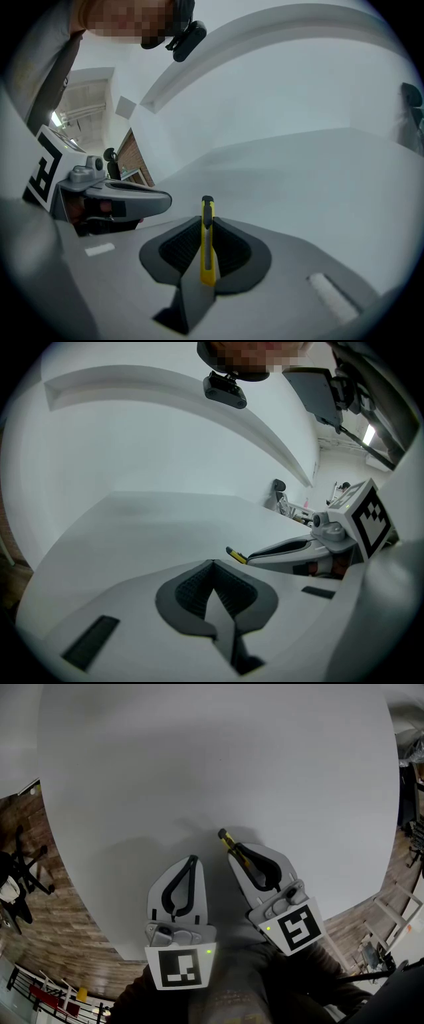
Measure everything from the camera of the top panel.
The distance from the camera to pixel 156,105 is 98.9cm.
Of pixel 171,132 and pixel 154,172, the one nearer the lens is pixel 171,132.
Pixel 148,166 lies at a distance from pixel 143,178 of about 127.1cm.
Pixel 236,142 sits 75.0cm from the camera.
